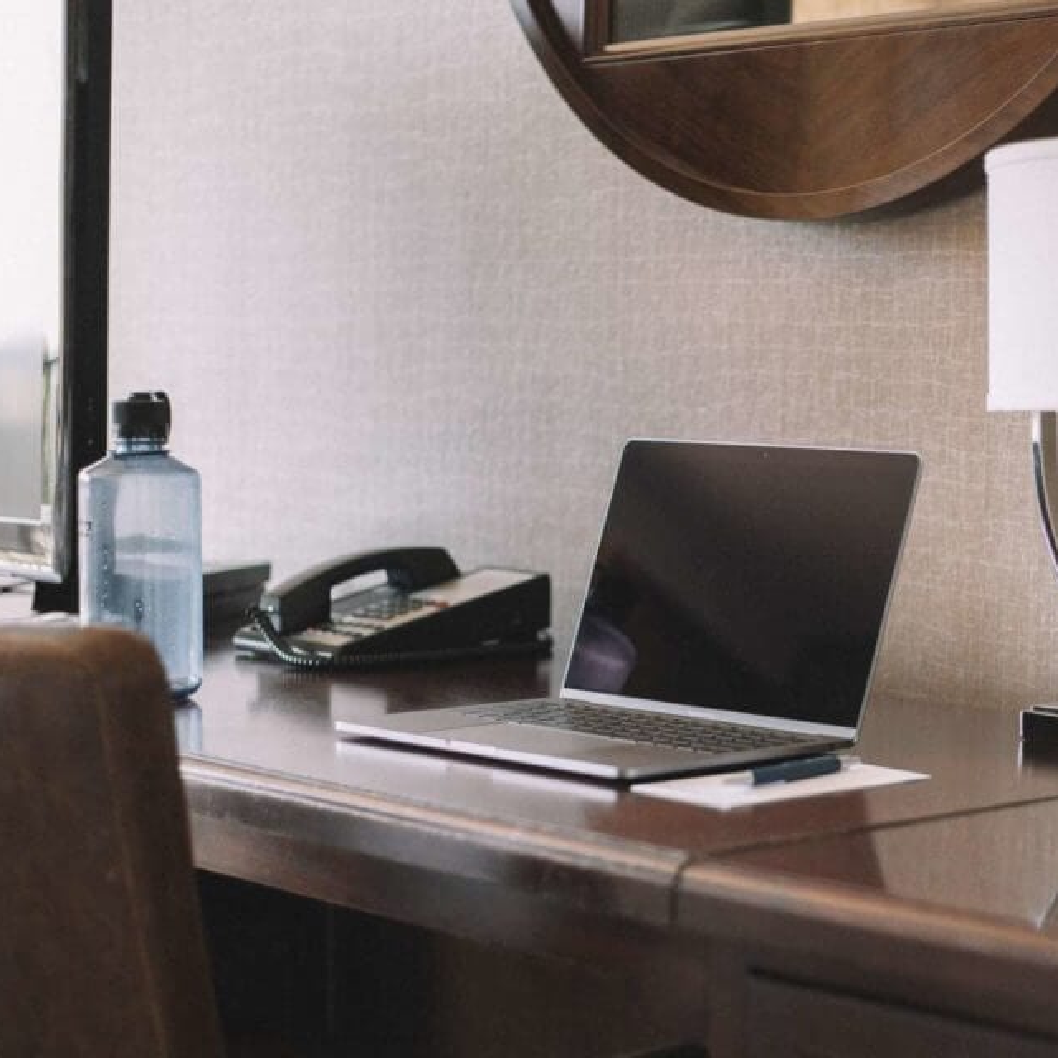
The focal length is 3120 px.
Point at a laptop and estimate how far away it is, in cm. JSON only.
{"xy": [710, 619], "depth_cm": 218.8}
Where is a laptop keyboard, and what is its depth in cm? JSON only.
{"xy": [640, 724], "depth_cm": 213.1}
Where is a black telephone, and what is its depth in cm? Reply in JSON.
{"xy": [400, 612], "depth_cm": 251.6}
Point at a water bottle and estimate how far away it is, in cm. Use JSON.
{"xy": [144, 539], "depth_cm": 239.0}
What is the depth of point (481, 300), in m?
2.719
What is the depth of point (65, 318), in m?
2.595
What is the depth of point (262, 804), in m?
1.958
